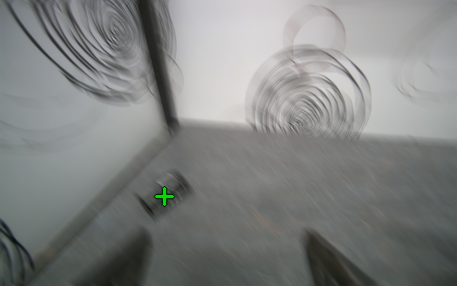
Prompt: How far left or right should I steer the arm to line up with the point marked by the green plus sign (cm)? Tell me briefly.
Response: Best guess: 10.0 cm left.

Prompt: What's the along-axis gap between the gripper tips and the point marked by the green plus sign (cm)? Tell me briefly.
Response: I'd say 13.9 cm.

